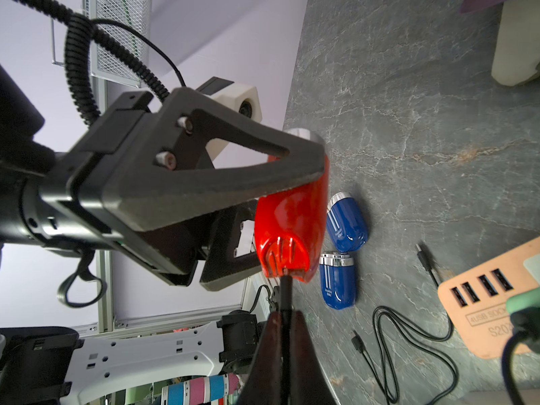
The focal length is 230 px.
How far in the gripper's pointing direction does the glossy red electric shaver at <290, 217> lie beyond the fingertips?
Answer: Close to 2.1 cm.
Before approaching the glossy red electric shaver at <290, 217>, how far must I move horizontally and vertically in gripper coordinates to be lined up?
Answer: It's 0.3 cm to the right and 3.7 cm up in the gripper's frame.
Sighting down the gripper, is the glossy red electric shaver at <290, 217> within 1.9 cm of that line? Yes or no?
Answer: no
